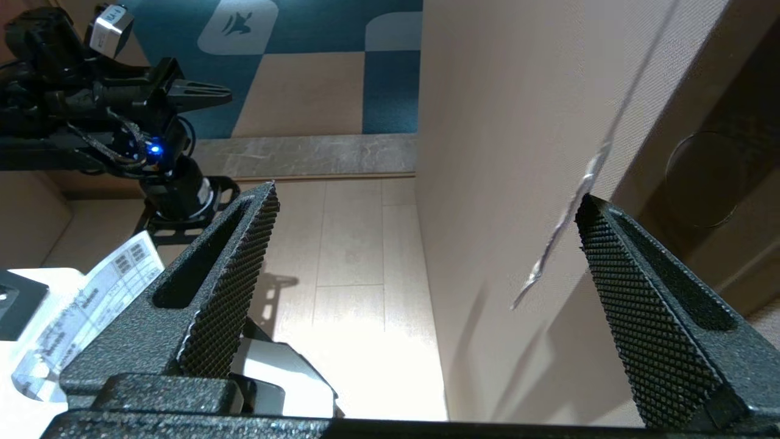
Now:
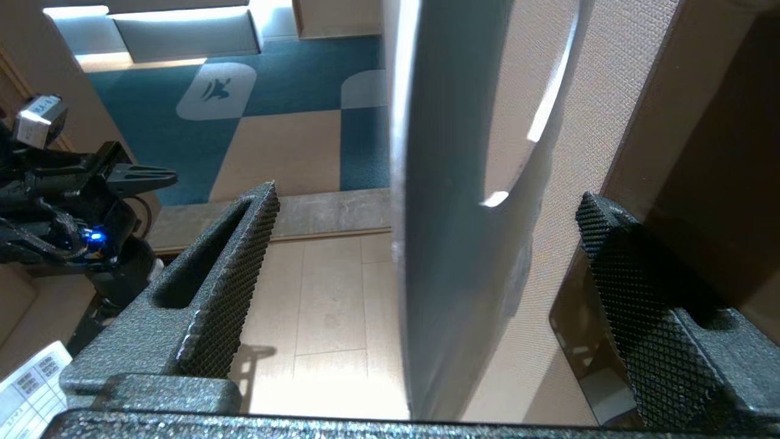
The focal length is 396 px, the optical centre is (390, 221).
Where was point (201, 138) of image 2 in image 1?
[223, 73]
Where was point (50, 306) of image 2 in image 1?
[85, 227]
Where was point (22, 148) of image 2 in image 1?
[93, 56]
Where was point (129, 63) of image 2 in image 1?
out of view
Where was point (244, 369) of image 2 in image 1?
[268, 296]
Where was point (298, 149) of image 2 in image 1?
[321, 89]
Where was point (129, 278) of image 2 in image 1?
[181, 193]
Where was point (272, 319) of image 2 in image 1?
[295, 251]
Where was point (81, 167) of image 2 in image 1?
[145, 80]
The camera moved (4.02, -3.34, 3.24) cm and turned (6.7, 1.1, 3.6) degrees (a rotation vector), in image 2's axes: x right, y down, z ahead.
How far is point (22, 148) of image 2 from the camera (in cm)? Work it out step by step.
Match in image 1: (93, 56)
Lens distortion: small
Corrected for the turn = (93, 56) rotated by (-6.7, -1.1, -3.6) degrees = (84, 124)
Shift in x = 84 − 22 = 62 px
Pixels from centre = 84 − 390 = -306 px
Depth = (focal length × move right − pixels from centre × move ahead) ÷ shift = (396 × 4.02 − (-306) × 3.24) ÷ 62 = (1591.92 − (-991.44)) ÷ 62 = 2583.36 ÷ 62 = 41.7 cm
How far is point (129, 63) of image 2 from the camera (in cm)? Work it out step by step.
Match in image 1: out of view, so can't triangulate
Depth ≈ 269.4 cm
